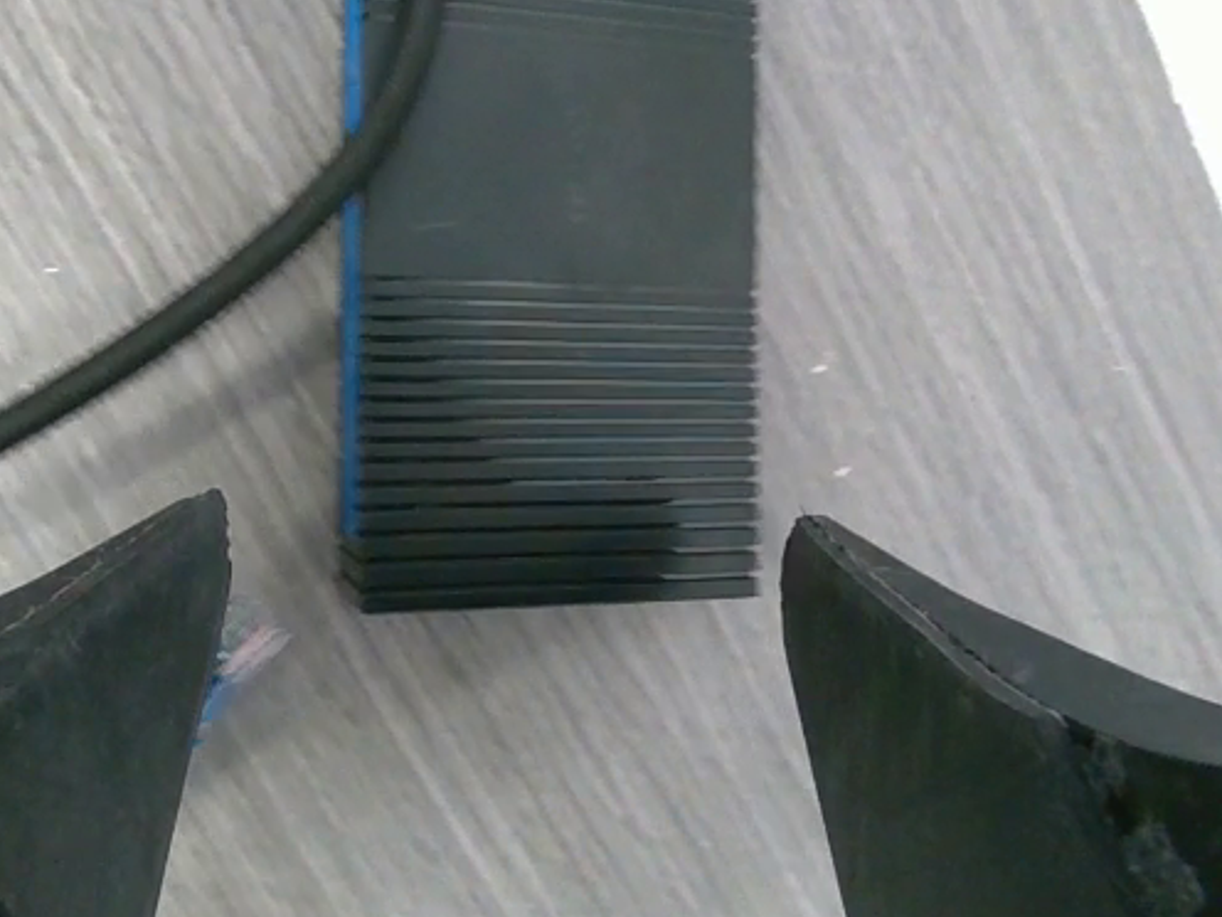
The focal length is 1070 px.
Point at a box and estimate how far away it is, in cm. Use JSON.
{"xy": [572, 183], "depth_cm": 16.6}
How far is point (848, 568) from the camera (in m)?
0.12
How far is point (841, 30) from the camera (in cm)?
20.8
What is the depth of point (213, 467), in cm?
17.8
